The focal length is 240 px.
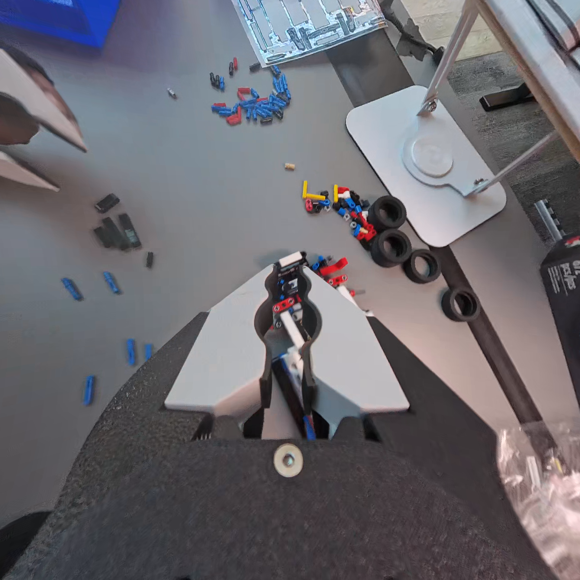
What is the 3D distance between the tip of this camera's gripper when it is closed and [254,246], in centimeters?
14.0

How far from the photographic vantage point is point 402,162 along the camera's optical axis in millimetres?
336

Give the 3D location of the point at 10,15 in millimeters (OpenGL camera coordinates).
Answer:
(-308, 302, -268)

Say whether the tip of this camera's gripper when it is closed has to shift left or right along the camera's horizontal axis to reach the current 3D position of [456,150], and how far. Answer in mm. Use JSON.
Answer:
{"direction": "right", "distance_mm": 240}

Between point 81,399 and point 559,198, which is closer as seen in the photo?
point 81,399

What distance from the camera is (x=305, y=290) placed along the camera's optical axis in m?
0.12

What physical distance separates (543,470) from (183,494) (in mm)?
395

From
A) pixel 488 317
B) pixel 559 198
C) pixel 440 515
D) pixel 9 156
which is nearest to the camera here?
pixel 440 515

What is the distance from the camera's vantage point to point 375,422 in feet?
0.20

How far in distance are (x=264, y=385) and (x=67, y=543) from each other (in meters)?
0.04

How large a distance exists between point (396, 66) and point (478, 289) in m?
0.36

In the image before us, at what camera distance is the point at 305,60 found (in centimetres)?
35.0

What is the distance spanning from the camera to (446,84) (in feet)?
1.27

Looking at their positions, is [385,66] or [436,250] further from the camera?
[385,66]

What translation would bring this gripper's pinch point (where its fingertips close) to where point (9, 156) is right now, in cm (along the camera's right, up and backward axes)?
(-18.0, 7.1, -0.3)

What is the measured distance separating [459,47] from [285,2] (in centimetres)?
25.3

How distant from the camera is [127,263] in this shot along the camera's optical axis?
256 millimetres

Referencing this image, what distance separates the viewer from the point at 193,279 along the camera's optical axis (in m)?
0.26

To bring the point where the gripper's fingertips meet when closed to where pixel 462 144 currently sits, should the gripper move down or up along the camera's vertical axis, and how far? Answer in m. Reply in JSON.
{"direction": "up", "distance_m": 0.199}

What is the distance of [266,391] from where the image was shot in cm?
7.5

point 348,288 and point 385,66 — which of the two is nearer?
point 348,288

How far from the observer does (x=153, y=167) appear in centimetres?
28.2

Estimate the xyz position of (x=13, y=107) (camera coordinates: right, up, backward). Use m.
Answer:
(-0.227, 0.150, -0.200)

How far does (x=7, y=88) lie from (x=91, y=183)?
0.12m

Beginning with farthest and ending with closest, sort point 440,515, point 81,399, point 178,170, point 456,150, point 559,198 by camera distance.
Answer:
point 559,198
point 456,150
point 178,170
point 81,399
point 440,515

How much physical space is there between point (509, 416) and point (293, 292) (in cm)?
29.9

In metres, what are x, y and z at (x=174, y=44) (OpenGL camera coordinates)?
(-0.152, 0.323, -0.320)
